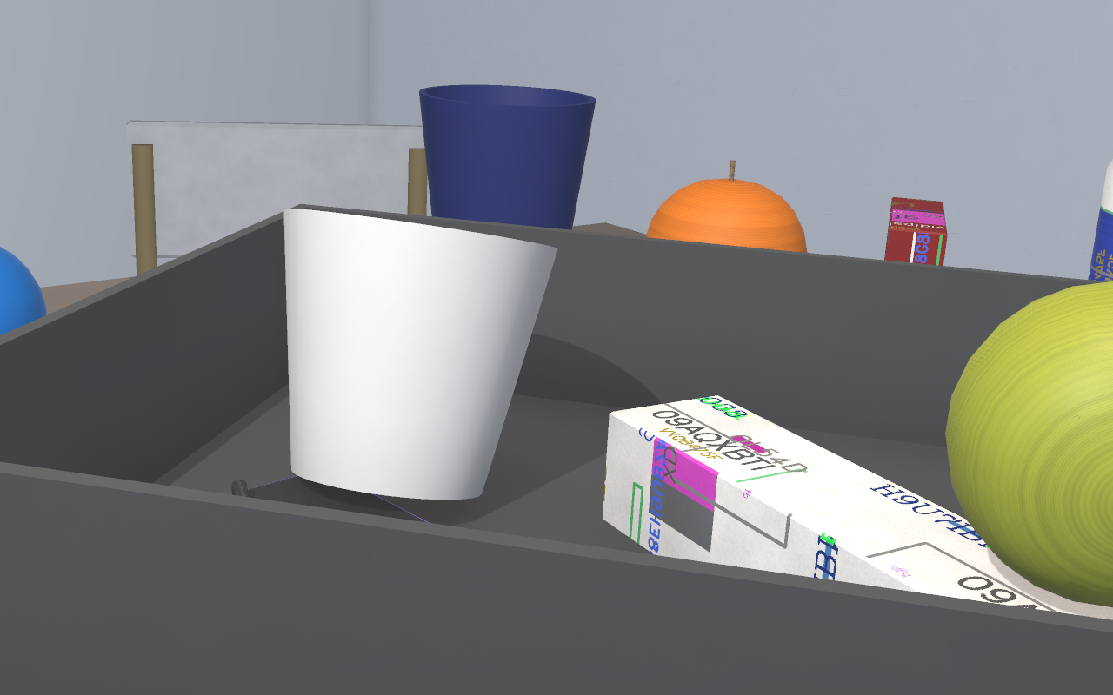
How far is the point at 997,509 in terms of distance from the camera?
31.3 centimetres

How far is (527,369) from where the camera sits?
576 mm

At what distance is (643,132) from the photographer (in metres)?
4.24

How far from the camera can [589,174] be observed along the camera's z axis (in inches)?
172.09

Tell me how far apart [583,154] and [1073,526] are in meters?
0.44

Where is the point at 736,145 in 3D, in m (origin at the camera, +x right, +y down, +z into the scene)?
(0.539, -0.604, 4.088)

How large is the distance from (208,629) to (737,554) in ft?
0.54

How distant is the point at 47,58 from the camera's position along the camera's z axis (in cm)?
358.8

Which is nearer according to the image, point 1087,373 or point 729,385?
point 1087,373

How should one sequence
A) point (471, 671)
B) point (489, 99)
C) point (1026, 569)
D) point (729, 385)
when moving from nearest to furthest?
point (471, 671), point (1026, 569), point (729, 385), point (489, 99)

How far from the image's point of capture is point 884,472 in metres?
0.52

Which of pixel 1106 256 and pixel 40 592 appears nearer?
pixel 40 592

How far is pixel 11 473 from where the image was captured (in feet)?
0.95

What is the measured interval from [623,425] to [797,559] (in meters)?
0.09

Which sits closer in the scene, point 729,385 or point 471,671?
point 471,671

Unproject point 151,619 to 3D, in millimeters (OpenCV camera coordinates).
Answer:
(-86, 58, 292)

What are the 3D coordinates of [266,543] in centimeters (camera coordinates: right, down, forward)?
(-6.0, 4.0, 28.1)

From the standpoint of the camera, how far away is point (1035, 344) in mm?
310

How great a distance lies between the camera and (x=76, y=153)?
3.73m

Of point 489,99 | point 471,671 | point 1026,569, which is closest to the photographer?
point 471,671

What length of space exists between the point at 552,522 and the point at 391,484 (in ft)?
0.19

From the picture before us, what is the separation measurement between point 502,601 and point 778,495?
136 mm

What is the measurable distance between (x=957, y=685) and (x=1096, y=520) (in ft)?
0.21
